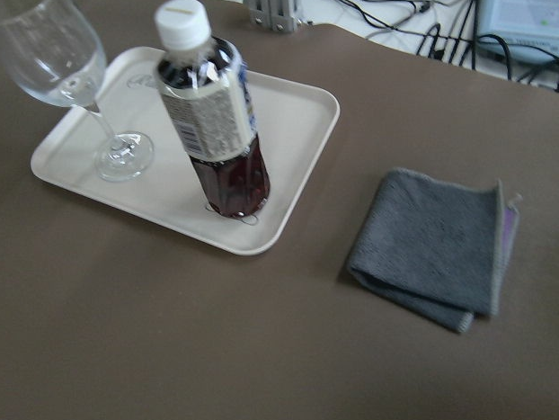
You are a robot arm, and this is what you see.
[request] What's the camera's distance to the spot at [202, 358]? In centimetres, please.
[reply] The camera is 35.5 centimetres from the spot at [202, 358].
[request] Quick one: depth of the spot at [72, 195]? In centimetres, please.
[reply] 45.5 centimetres from the camera.
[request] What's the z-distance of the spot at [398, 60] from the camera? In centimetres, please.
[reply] Estimated at 50.3 centimetres.
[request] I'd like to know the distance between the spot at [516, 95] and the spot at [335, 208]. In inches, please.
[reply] ~9.6 inches
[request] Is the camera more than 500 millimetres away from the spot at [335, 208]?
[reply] no
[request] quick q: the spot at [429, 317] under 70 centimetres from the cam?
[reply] yes
